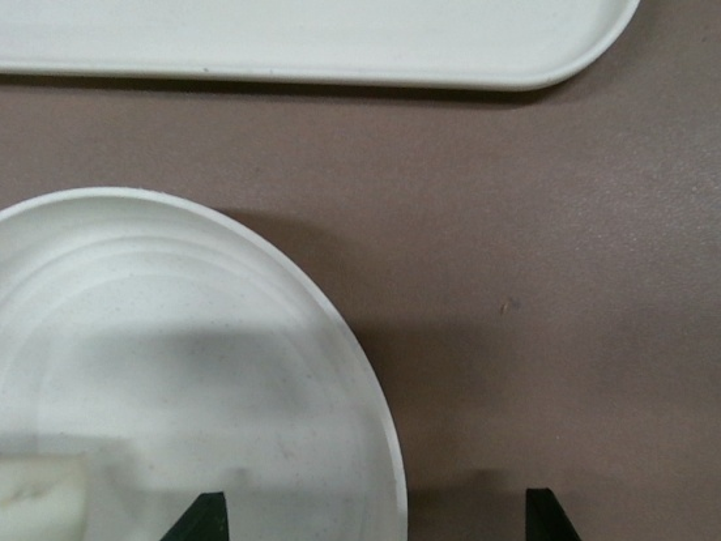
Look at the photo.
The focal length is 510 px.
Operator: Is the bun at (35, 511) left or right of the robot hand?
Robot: Left.
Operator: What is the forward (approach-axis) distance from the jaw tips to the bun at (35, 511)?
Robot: Roughly 21 mm.
